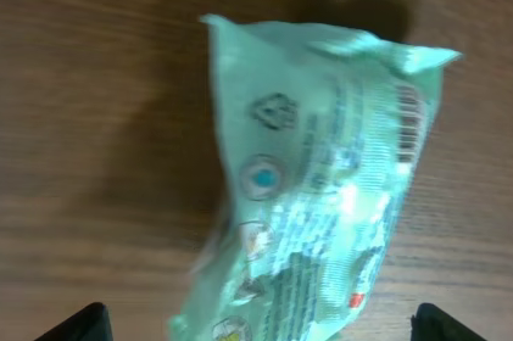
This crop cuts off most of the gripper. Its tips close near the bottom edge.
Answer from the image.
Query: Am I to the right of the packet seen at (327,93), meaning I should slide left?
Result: no
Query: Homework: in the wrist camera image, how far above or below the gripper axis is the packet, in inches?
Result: up 1.9 in
